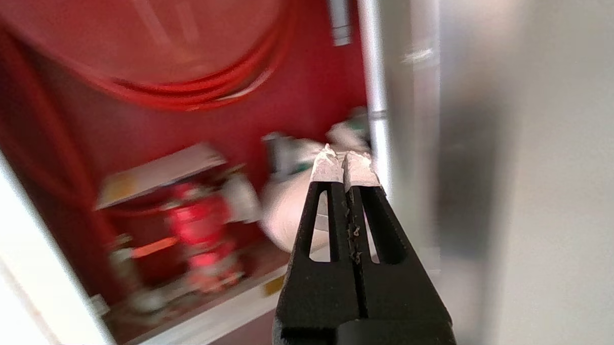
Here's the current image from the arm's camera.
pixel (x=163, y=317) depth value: 63.7 centimetres
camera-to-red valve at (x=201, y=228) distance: 60.7 centimetres
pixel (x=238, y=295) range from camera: 63.8 centimetres
